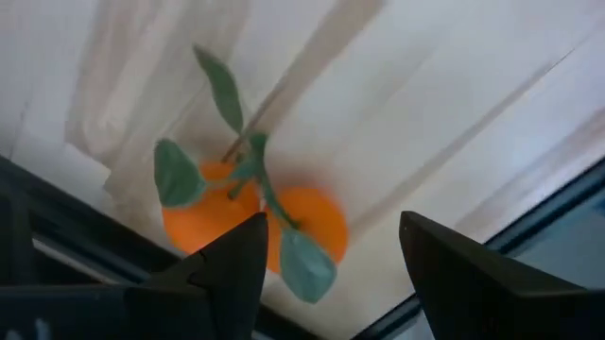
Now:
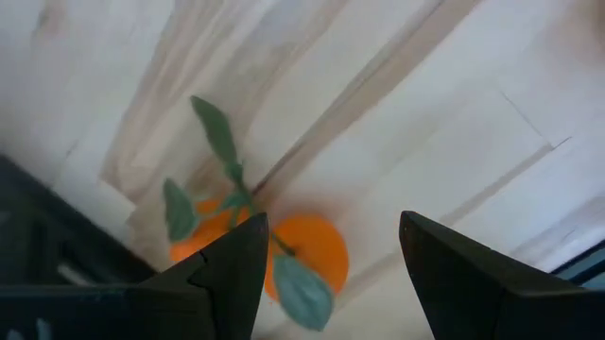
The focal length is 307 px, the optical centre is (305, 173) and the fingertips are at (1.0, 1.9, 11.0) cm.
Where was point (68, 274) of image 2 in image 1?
[45, 249]
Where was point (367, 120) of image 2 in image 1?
[350, 53]
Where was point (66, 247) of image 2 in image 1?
[35, 216]
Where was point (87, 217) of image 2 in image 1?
[56, 187]
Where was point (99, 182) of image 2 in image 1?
[64, 147]
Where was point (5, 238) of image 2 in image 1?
out of view
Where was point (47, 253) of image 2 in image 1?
[15, 227]
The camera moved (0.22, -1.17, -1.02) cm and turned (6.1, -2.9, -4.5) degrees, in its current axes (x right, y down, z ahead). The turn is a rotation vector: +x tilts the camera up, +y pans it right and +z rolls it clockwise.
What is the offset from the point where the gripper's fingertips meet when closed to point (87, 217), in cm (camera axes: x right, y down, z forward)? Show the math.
Match in image 1: (56, 187)
Lens distortion: small
With the camera's turn undone = (56, 187) rotated by (-6.1, 2.9, 4.5) degrees = (78, 200)
Disparity in y = 200 − 217 = -17 px
Pixels from centre = 200 − 173 = 27 px
Depth = (focal length × move down − pixels from centre × move ahead) ÷ disparity = (307 × (-1.17) − 27 × (-1.02)) ÷ (-17) = (-359.19 − (-27.54)) ÷ (-17) = -331.65 ÷ (-17) = 19.5 cm
Right of the camera ≈ -14.0 cm
Down from the camera ≈ 2.9 cm
Offset = (right, down, depth) − fingertips = (-14.0, 2.9, 19.5) − (1.0, 1.9, 11.0) = (-15.0, 1.0, 8.5) cm
Between the fingers? no
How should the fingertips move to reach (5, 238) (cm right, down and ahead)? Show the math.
Match in image 1: out of view, so can't triangulate
Depth by eye ≈ 15.8 cm
Right of the camera ≈ -15.6 cm
Down from the camera ≈ 3.4 cm
Offset = (right, down, depth) − fingertips = (-15.6, 3.4, 15.8) − (1.0, 1.9, 11.0) = (-16.6, 1.5, 4.8) cm
Between the fingers? no
